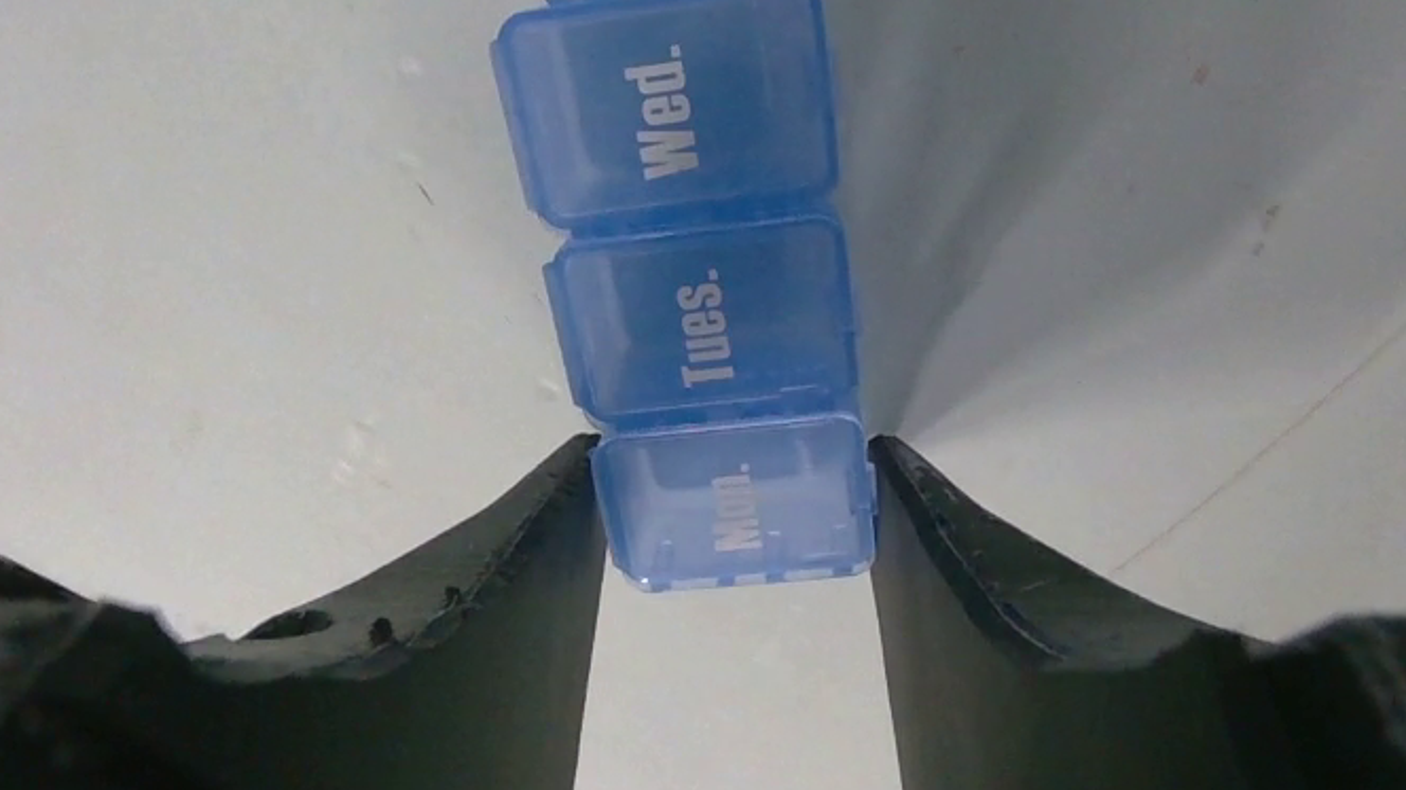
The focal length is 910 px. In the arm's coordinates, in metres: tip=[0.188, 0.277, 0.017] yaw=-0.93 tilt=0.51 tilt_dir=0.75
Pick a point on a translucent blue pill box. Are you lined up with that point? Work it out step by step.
Translucent blue pill box: pixel (668, 85)
Spot straight below the gripper: (736, 457)
Error right in the image ≈ -0.007 m
Error up in the image ≈ 0.060 m
Image right, in the arm's axes = (cos(yaw), sin(yaw)) = (cos(-0.93), sin(-0.93)) = (0.598, -0.802)
Image up, in the arm's axes = (-sin(yaw), cos(yaw)) = (0.802, 0.598)
Move = error right * image right + error up * image up = -0.007 * (0.598, -0.802) + 0.060 * (0.802, 0.598) = (0.044, 0.041) m
Goal = tip + move = (0.188, 0.277) + (0.044, 0.041) = (0.232, 0.318) m
Distance to move = sqrt(0.044^2 + 0.041^2) = 0.060 m
Lined up (within 0.02 m)? 0.060 >= 0.02, so no
